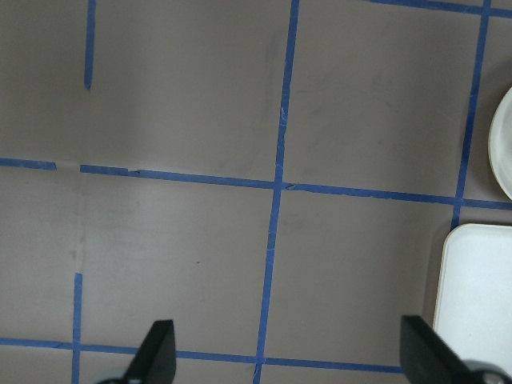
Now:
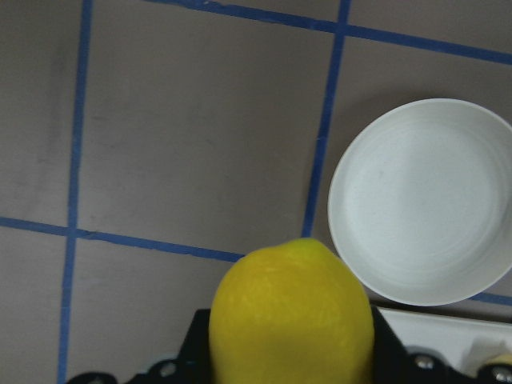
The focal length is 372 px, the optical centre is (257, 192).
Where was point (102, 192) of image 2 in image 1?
[303, 151]
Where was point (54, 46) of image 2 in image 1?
[267, 36]
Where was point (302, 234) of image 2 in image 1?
[459, 174]
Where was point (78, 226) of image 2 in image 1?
[282, 180]
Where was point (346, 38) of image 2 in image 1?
[489, 18]
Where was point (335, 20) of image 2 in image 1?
[481, 5]
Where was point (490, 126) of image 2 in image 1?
out of view
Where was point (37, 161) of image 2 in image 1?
[251, 129]
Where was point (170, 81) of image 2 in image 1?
[358, 58]
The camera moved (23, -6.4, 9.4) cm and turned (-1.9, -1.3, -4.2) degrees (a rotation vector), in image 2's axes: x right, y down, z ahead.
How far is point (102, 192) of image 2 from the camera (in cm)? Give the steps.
Match in image 1: (303, 151)
Lens distortion: small
With the camera's turn undone = (303, 151) rotated by (1.9, 1.3, 4.2) degrees = (315, 142)
Shift in x = 315 - 102 = 213 px
Pixels from centre = 315 - 257 = 58 px
Depth = (focal length · move right - pixels from centre · move ahead) / shift = (372 · 23 - 58 · 9.4) / 213 = (8556 - 545.2) / 213 = 8010.8 / 213 = 37.6 cm
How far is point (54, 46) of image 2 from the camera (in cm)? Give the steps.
Match in image 1: (267, 36)
Lens distortion: small
With the camera's turn undone = (267, 36) rotated by (1.9, 1.3, 4.2) degrees = (288, 23)
Shift in x = 288 - 54 = 234 px
Pixels from centre = 288 - 257 = 31 px
Depth = (focal length · move right - pixels from centre · move ahead) / shift = (372 · 23 - 31 · 9.4) / 234 = (8556 - 291.4) / 234 = 8264.6 / 234 = 35.3 cm
